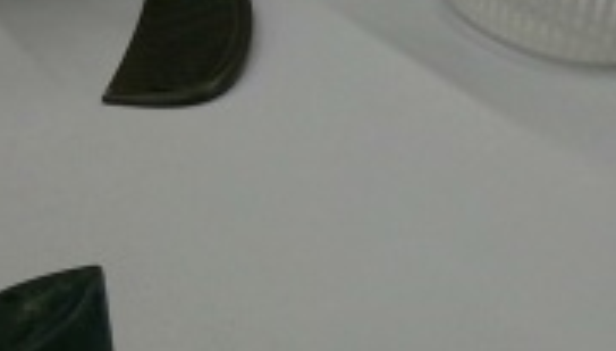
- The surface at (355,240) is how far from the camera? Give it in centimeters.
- 23.2 cm
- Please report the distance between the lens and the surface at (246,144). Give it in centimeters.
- 27.7 cm
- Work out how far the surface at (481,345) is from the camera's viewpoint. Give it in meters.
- 0.196 m
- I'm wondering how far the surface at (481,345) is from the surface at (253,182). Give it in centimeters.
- 10.1 cm
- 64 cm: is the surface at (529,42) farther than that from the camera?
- No
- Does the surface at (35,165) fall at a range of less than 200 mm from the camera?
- No
